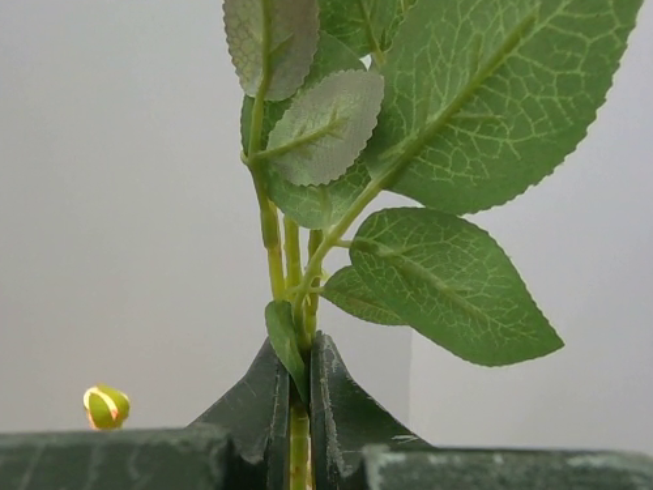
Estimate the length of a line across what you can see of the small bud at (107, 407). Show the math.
True size ≈ 2.8 cm
Edges: (84, 407), (129, 407)
Size in the image = 129 − 84 = 45 px
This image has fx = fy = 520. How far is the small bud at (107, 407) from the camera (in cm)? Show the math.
Distance = focal length × true size / size in the image = 520 × 2.8 / 45 = 32.4 cm
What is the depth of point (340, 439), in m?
0.074
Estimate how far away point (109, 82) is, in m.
0.470
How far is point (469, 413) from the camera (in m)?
0.572
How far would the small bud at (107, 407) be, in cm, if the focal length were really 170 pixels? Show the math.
Distance = focal length × true size / size in the image = 170 × 2.8 / 45 = 10.6 cm
